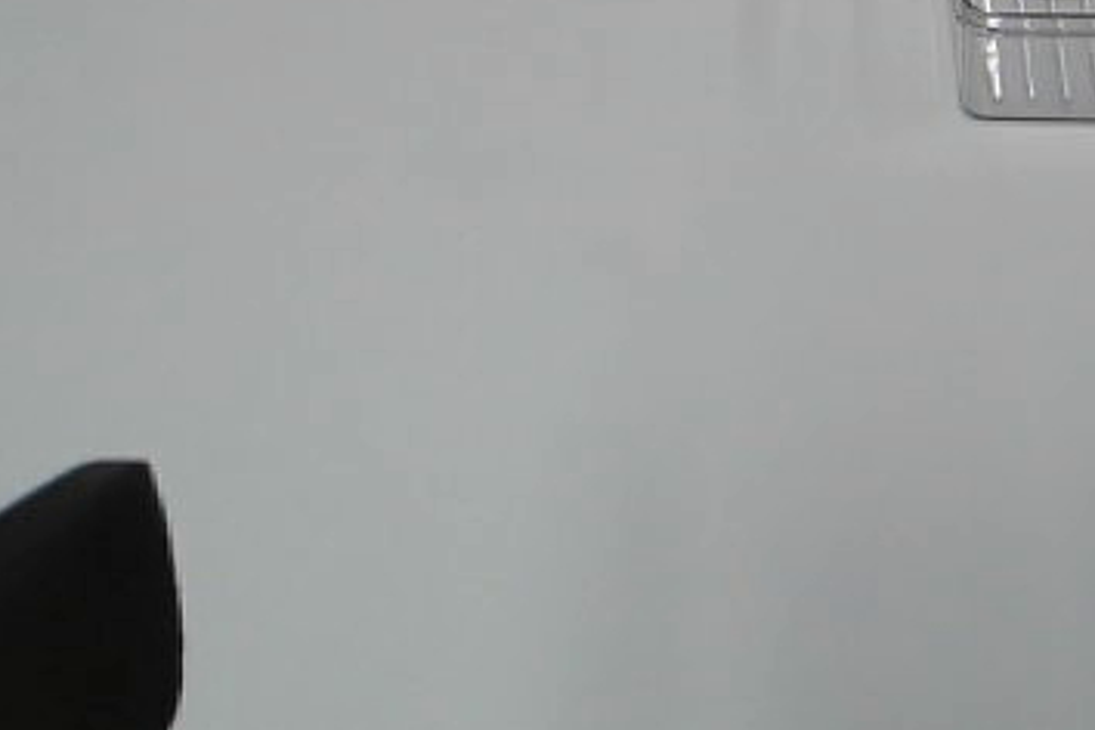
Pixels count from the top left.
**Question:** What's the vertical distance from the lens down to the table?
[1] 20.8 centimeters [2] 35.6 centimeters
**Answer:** 2

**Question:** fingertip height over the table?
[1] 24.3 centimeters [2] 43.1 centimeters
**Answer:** 1

